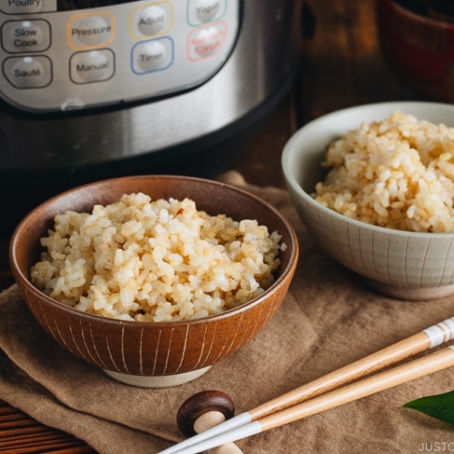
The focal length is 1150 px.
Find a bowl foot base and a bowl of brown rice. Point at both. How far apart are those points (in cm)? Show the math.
Bowl foot base: pixel (157, 379), depth: about 51.0 cm
Bowl of brown rice: pixel (154, 273), depth: about 49.2 cm
Gap across the image: about 4.8 cm
Depth gap = 51.0 - 49.2 = 1.8 cm
Total distance = sqrt(gap across the image^2 + depth gap^2) = sqrt(4.8^2 + 1.8^2) = 5.1 cm
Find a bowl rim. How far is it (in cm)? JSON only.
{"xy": [155, 324], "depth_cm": 46.9}
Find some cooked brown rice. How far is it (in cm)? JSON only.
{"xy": [154, 261], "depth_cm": 49.2}
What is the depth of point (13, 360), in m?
0.517
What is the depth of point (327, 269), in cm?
60.3
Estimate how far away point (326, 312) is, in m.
0.567
